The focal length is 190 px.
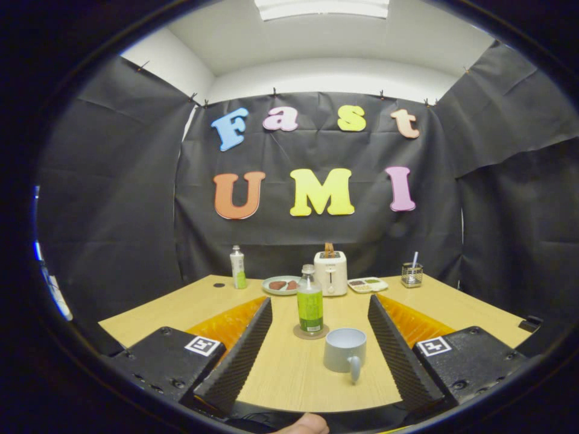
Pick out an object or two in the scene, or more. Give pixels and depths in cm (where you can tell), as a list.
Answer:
- clear glass holder (412, 273)
- bottle (310, 301): 40.2 cm
- grey cup (345, 352): 22.9 cm
- round coaster (310, 333): 40.3 cm
- shallow tray (368, 284): 71.7 cm
- white toaster (331, 272): 66.9 cm

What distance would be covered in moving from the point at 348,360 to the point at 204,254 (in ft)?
3.426

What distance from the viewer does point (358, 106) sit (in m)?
1.074

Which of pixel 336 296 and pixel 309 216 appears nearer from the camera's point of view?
pixel 336 296

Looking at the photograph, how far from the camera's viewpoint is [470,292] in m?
0.680

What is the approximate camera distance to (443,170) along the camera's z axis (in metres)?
0.901

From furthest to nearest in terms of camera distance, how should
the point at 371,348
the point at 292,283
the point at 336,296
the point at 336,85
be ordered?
the point at 336,85
the point at 292,283
the point at 336,296
the point at 371,348

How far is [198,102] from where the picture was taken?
1.209 m

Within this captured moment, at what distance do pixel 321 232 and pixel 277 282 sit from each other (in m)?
0.374

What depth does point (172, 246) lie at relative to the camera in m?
1.023

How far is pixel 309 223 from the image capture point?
3.362 feet

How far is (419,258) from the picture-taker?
90.6 cm

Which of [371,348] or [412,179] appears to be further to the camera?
[412,179]

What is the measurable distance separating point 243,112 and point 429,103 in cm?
145.0

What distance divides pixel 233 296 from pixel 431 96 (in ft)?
6.744

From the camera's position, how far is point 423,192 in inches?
37.16

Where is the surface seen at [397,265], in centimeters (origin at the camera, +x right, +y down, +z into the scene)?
(58.6, 31.2, 92.6)

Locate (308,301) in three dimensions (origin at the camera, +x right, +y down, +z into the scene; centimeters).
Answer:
(3.6, 22.1, 40.3)
